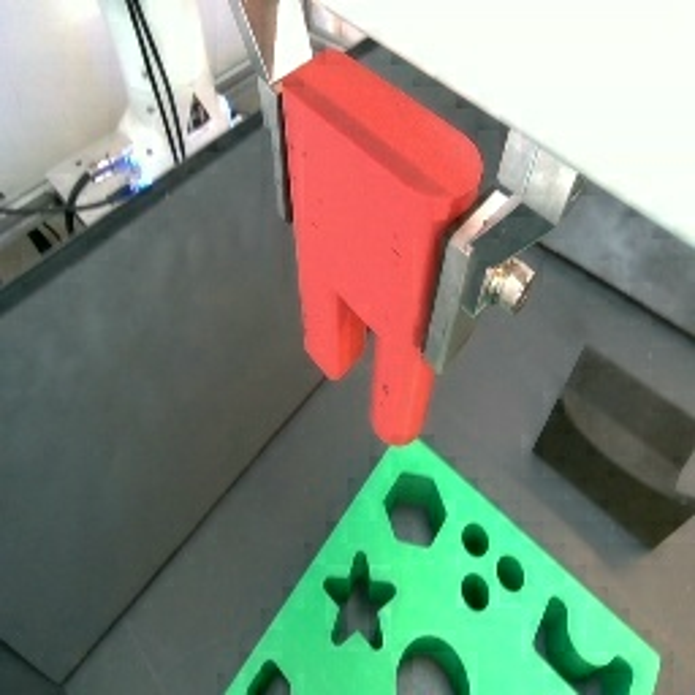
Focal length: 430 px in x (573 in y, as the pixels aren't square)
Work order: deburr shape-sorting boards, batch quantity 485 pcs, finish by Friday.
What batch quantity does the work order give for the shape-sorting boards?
485 pcs
How far into the scene is the board seen at (530, 642), counting from the camera, in meters? No need to be exact.
Around 0.31 metres
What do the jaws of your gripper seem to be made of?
They seem to be made of metal.
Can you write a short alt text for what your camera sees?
A robot gripper holds a red two-pronged piece above a green board with shaped holes.
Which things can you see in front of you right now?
I can see a red two-pronged piece in metal jaws, a green board with cut-out shapes, a dark block, dark grey panels, and some white equipment with cables.
